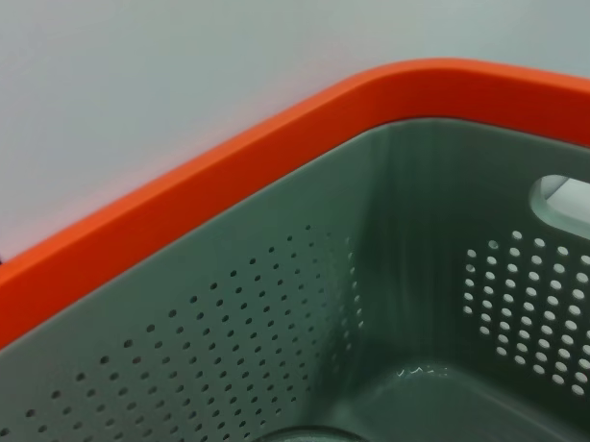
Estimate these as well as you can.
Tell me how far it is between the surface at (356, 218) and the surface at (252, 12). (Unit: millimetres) 106 millimetres.
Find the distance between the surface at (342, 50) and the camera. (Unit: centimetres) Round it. 25 centimetres.
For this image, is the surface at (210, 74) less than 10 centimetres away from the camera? No.
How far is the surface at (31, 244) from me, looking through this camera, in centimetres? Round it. 19 centimetres.
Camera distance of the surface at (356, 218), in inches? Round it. 11 inches.
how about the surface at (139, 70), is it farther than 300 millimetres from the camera No.
